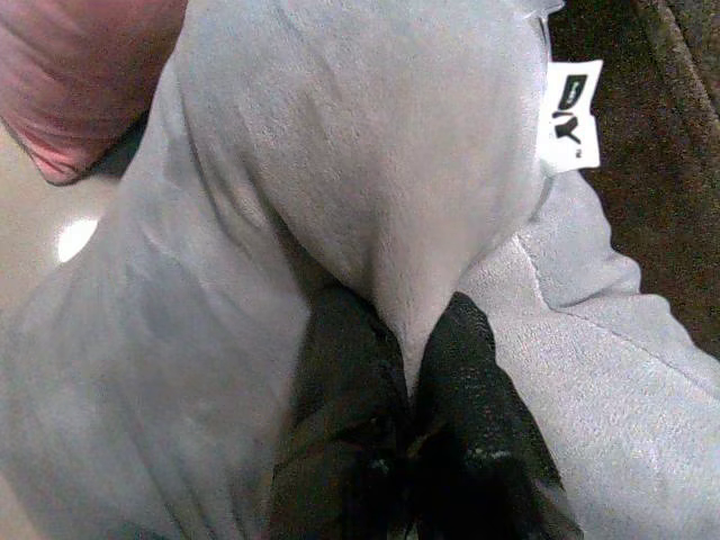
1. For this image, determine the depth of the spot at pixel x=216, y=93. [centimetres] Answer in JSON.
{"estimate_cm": 8.2}
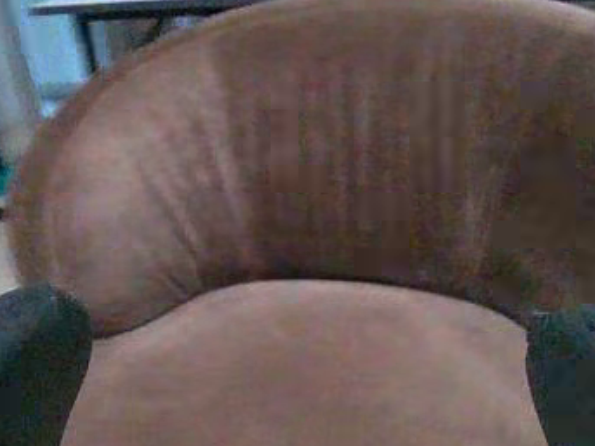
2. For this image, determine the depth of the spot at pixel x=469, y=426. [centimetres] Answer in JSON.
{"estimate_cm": 69.3}
